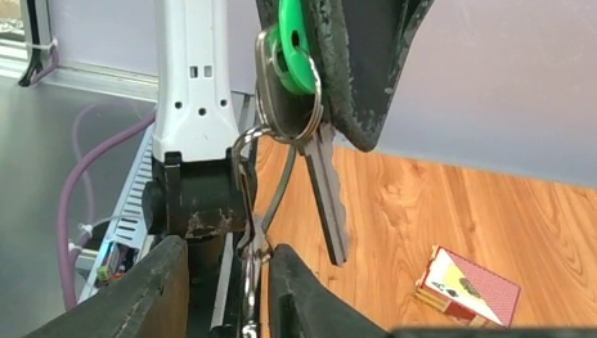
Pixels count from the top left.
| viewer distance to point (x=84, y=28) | 707 mm |
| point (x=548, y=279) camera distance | 619 mm |
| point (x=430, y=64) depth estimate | 725 mm |
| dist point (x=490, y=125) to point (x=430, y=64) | 131 mm |
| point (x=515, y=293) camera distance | 566 mm |
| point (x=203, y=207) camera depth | 420 mm |
